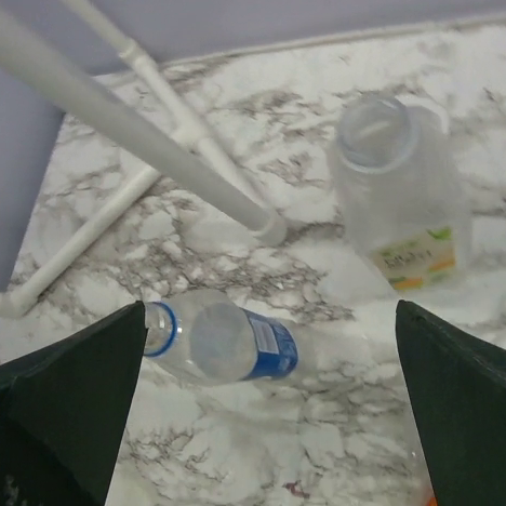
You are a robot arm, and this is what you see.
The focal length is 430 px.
Input: As the camera sees it, on which side, right or left, is the bottle at (207, 341) free to be touched without a sideways swipe also catching the yellow-green label at (413, 263)? Return JSON.
Output: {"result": "left"}
Input: To spot the yellow-green label at (413, 263) near the end of an edge-to-edge sweep of the photo, should the sweep begin at the right or left edge? Return JSON.
Output: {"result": "left"}
